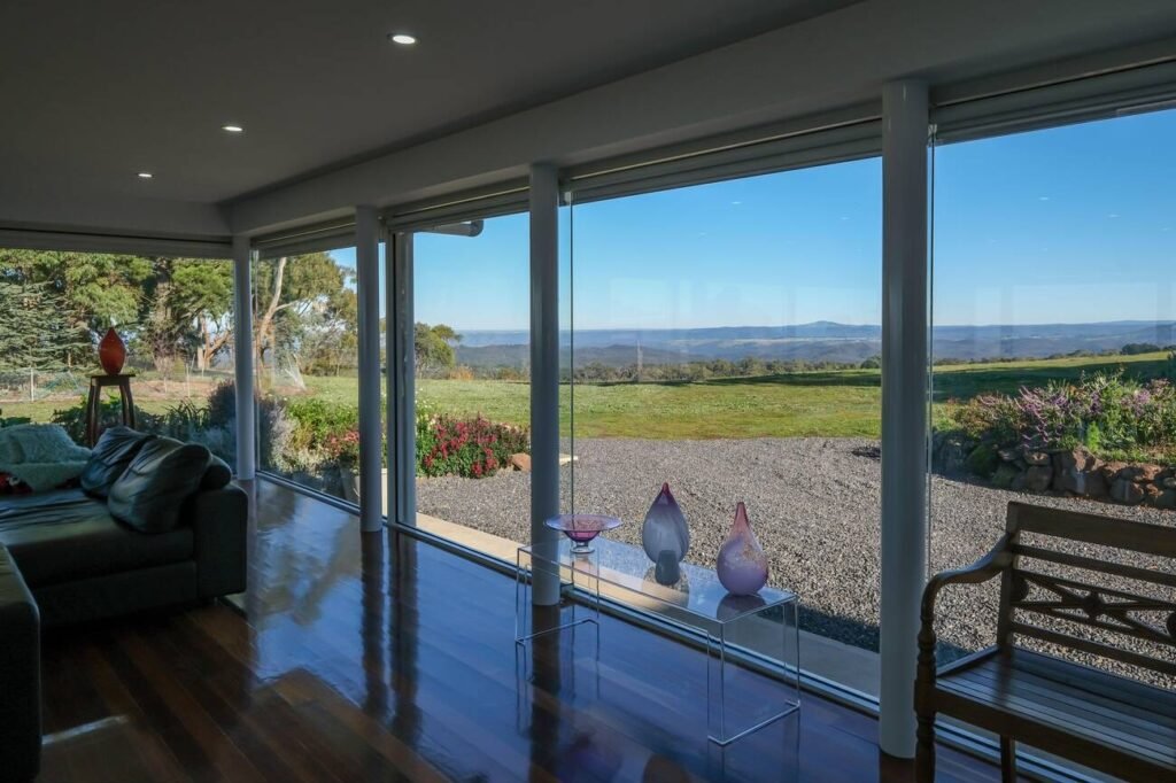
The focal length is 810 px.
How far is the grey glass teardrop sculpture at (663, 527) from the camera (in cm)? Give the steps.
Edges: (668, 483), (674, 554)
Physical size ≈ 28.5 cm
Apparent size = √((674 − 668)² + (554 − 483)²) = 71 px
Depth = focal length × physical size ÷ apparent size = 810 × 28.5 ÷ 71 = 325.1 cm
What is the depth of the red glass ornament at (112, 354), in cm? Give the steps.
Edges: (108, 328), (120, 374)
Physical size ≈ 38.1 cm
Apparent size = √((120 − 108)² + (374 − 328)²) = 48 px
Depth = focal length × physical size ÷ apparent size = 810 × 38.1 ÷ 48 = 642.9 cm
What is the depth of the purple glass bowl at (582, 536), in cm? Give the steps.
Edges: (545, 524), (621, 524)
Physical size ≈ 33.2 cm
Apparent size = 621 − 545 = 76 px
Depth = focal length × physical size ÷ apparent size = 810 × 33.2 ÷ 76 = 353.8 cm
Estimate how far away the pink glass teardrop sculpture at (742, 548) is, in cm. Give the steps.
Edges: (736, 504), (767, 580)
Physical size ≈ 30.1 cm
Apparent size = √((767 − 736)² + (580 − 504)²) = 82 px
Depth = focal length × physical size ÷ apparent size = 810 × 30.1 ÷ 82 = 297.3 cm
